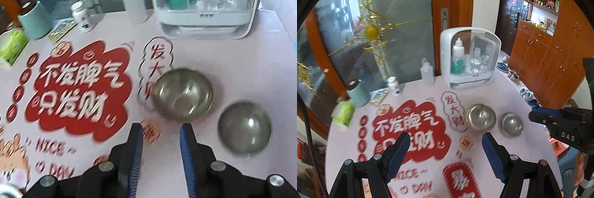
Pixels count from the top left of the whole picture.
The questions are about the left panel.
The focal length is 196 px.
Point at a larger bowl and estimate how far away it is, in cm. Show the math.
Position in the image: (182, 93)
Edges: (152, 86), (212, 103)
Size in pixels = √((212 − 152)² + (103 − 86)²) = 62 px
True size ≈ 12.4 cm
Distance from the camera = focal length × true size ÷ size in pixels = 196 × 12.4 ÷ 62 = 39.2 cm
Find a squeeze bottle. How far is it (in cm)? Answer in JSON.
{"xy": [135, 3], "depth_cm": 54.1}
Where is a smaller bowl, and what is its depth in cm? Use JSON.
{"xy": [244, 127], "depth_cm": 35.1}
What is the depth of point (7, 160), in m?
0.389
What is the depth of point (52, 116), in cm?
45.5
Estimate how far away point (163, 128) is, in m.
0.409
